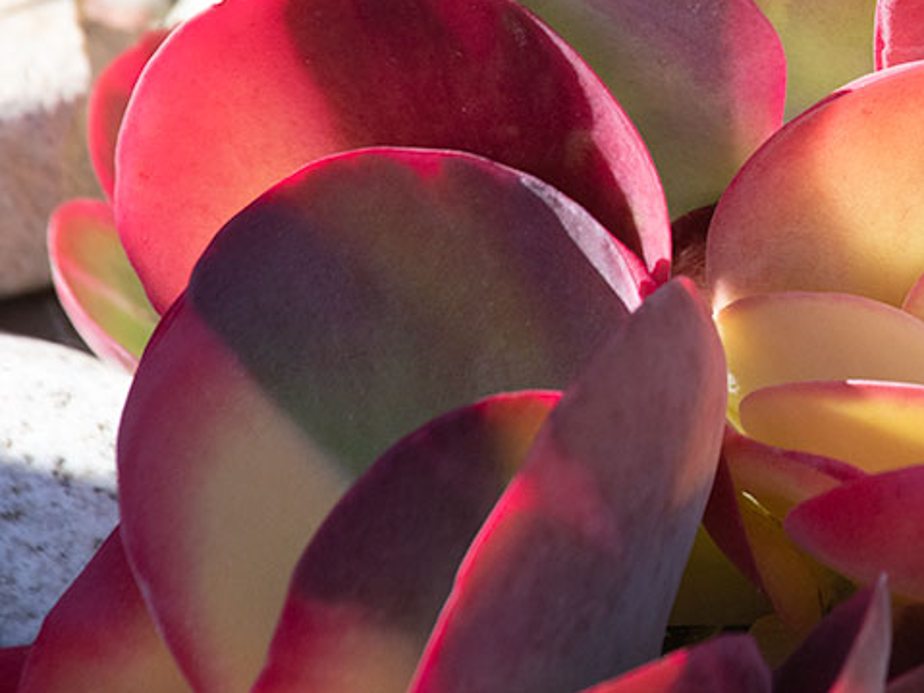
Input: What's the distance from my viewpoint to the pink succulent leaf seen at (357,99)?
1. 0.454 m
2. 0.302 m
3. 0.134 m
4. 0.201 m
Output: 1
